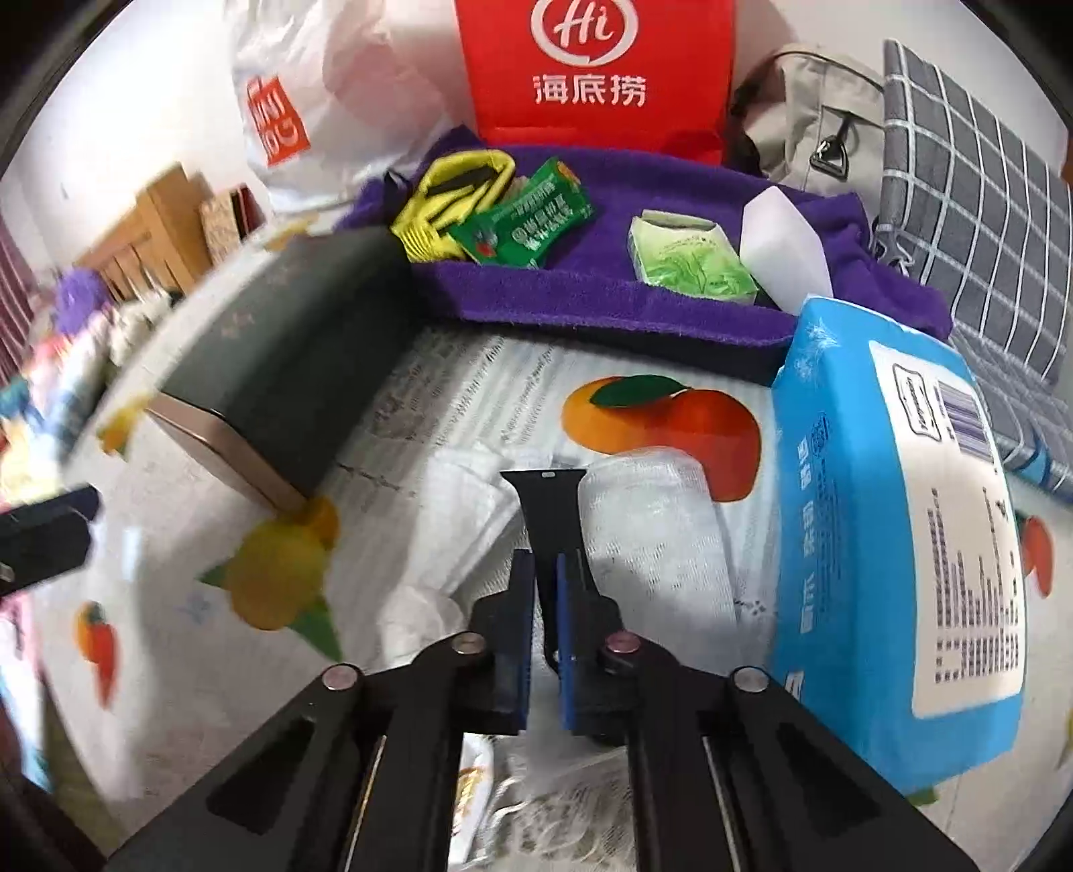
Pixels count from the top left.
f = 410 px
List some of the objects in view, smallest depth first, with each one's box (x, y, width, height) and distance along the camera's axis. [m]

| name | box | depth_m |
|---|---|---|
| dark green box | [149, 227, 277, 284] | 0.115 |
| purple towel | [339, 127, 613, 220] | 0.158 |
| green snack packet | [628, 211, 130, 93] | 0.181 |
| green snack packet | [448, 158, 147, 110] | 0.212 |
| yellow black glove | [391, 150, 124, 112] | 0.224 |

